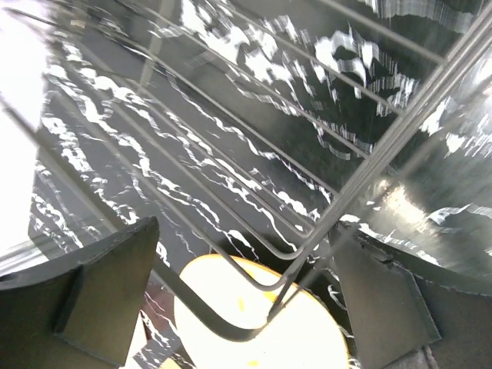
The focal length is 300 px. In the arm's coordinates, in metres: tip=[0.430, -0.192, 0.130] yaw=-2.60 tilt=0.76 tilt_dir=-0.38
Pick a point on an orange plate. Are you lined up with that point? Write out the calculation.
Orange plate: pixel (254, 315)
Spot straight below the gripper: (315, 176)
Gap right in the picture ≈ -0.055 m
Gap up in the picture ≈ -0.159 m
Picture right, in the arm's axes = (cos(yaw), sin(yaw)) = (cos(-2.60), sin(-2.60)) = (-0.857, -0.516)
Picture up, in the arm's axes = (-sin(yaw), cos(yaw)) = (0.516, -0.857)
Move = gap right × picture right + gap up × picture up = -0.055 × (-0.857, -0.516) + (-0.159) × (0.516, -0.857) = (-0.035, 0.165) m
New position = tip + move = (0.430, -0.192) + (-0.035, 0.165) = (0.395, -0.027) m
Distance to move = √((-0.035)² + 0.165²) = 0.169 m
Lined up (within 0.02 m)? 0.169 ≥ 0.02, so no
